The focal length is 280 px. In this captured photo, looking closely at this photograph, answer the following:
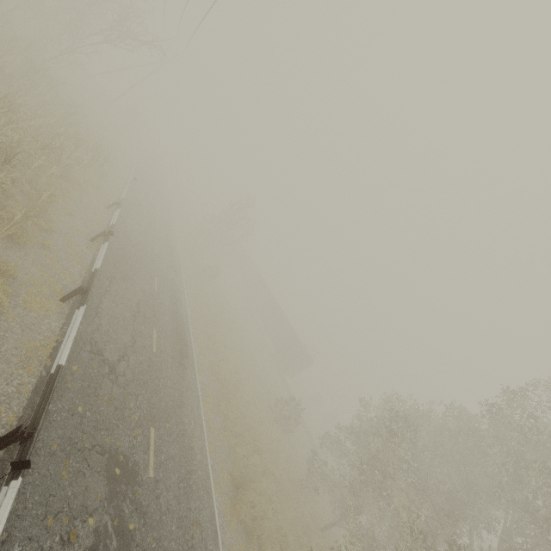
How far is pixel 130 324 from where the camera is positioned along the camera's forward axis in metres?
11.6

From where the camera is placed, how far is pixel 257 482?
1403cm

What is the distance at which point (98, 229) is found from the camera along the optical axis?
14.5 metres

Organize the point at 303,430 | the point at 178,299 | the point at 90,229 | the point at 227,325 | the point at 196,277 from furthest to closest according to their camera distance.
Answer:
the point at 303,430 > the point at 227,325 > the point at 196,277 > the point at 178,299 > the point at 90,229

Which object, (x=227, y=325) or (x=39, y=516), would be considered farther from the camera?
(x=227, y=325)

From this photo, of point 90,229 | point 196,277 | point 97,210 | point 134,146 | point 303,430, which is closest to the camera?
point 90,229

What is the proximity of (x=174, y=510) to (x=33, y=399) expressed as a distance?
5.08 m

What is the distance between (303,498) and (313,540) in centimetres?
340

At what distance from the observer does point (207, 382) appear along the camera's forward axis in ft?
52.6

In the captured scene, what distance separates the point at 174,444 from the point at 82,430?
3.75m

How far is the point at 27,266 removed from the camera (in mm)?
8641

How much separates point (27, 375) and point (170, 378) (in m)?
5.92

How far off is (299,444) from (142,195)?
27820mm

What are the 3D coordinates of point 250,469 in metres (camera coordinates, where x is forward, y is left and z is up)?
(13.35, 1.19, -9.41)

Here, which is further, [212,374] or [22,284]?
[212,374]

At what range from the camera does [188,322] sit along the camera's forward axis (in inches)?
721

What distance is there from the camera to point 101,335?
378 inches

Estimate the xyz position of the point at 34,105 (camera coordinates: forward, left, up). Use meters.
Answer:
(15.74, 13.80, 9.72)

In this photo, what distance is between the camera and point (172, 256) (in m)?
24.0

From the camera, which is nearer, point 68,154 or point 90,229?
point 68,154
